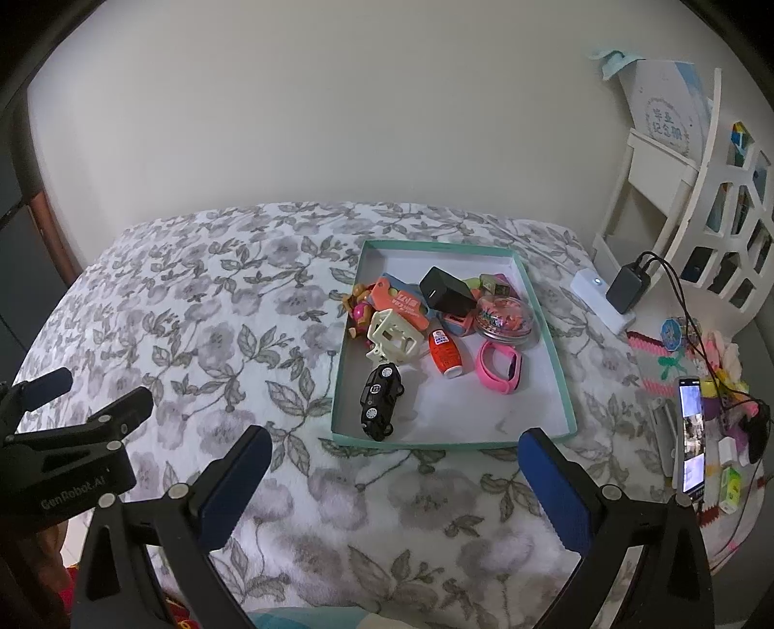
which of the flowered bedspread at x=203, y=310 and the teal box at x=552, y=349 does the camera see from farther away flowered bedspread
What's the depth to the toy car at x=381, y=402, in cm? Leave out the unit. 25.5
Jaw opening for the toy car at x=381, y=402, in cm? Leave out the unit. 3.2
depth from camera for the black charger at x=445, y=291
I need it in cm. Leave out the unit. 28.8
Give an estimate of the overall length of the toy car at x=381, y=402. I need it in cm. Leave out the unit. 7.1
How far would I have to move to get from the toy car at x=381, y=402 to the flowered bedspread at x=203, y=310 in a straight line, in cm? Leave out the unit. 30.3
